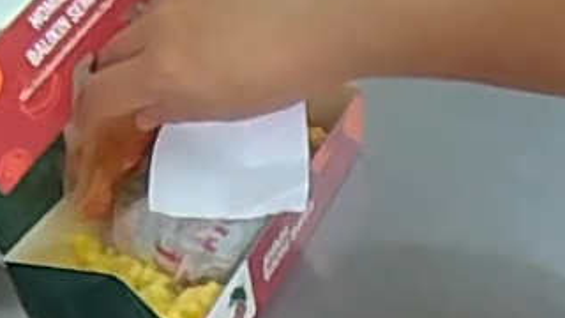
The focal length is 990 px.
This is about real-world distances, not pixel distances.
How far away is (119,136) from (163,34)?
3.38 inches

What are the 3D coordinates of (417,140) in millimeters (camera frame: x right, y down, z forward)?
(80, -11, 583)

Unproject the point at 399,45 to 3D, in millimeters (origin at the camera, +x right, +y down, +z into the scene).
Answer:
(48, -47, 404)

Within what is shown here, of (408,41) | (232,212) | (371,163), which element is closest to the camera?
(408,41)

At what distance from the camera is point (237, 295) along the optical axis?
46.9 cm

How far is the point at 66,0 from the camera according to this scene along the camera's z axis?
439mm

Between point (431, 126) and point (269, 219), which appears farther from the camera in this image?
point (431, 126)

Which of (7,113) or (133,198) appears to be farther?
(133,198)

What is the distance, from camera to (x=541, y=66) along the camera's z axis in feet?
1.32

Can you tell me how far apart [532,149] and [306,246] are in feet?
0.49

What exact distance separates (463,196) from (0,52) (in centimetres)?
27.4

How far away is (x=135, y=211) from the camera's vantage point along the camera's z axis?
49.2 centimetres

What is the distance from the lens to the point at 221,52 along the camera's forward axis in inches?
16.00

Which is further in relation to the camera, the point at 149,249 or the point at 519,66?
the point at 149,249

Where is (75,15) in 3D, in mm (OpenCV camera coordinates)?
(-93, -65, 442)

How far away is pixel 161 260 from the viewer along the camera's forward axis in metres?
0.49

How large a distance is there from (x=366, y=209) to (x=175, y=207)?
11.9cm

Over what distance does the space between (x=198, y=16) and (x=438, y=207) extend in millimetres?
209

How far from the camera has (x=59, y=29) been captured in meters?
0.43

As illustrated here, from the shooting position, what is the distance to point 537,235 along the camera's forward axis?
1.768 ft

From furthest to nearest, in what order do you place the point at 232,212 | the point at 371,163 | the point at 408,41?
the point at 371,163
the point at 232,212
the point at 408,41

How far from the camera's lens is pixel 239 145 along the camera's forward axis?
47.8 cm

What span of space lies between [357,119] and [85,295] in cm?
17.6
